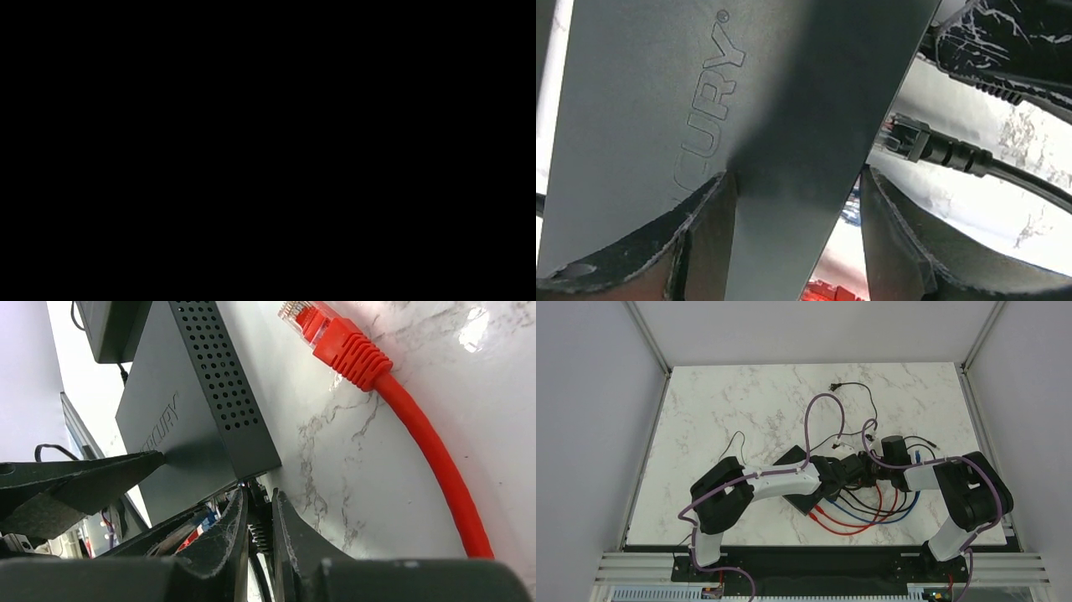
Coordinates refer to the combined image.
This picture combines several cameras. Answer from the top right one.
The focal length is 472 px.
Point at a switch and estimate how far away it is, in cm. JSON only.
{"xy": [650, 49], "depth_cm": 14.0}
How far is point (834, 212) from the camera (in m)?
0.147
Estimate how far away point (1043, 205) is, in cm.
15.9
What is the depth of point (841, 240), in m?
0.181
